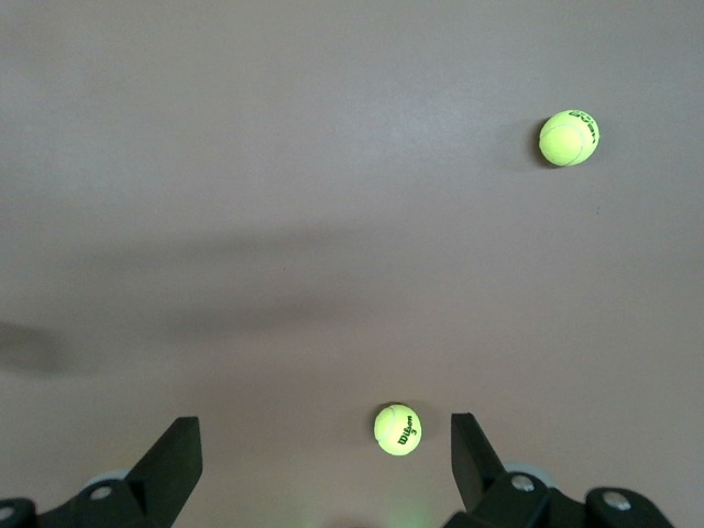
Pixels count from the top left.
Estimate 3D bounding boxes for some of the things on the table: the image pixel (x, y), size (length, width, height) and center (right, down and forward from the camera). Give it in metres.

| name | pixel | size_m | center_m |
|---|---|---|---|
| yellow tennis ball | [569, 138] | [0.061, 0.059, 0.060] | [0.263, -0.156, 0.527] |
| yellow tennis ball | [397, 428] | [0.062, 0.060, 0.056] | [0.064, 0.235, 0.614] |

